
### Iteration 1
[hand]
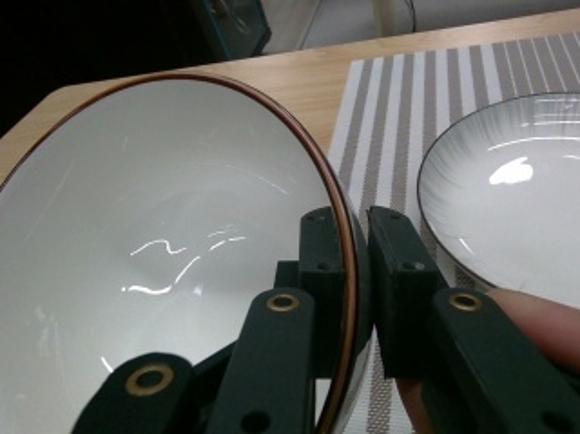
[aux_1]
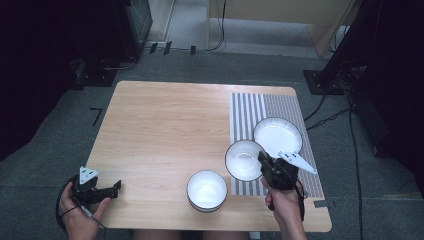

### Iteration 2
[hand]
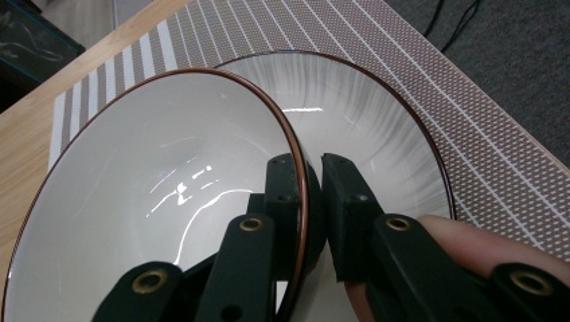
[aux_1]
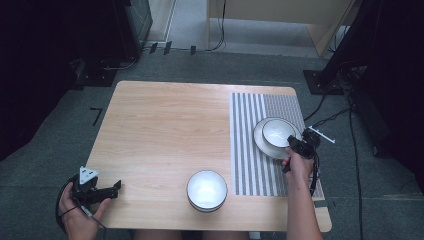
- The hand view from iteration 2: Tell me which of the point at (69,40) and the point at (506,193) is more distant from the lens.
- The point at (69,40).
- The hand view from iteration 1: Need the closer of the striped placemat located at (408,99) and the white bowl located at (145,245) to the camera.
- The closer one is the white bowl.
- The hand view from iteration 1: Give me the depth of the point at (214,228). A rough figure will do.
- I'd estimate 18 cm.
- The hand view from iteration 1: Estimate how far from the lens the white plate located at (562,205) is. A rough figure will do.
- Close to 24 cm.
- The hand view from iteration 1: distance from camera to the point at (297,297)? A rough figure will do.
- Approximately 7 cm.
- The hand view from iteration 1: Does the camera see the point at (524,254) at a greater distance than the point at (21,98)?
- No
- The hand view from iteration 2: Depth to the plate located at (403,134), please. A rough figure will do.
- The plate located at (403,134) sits about 12 cm away.
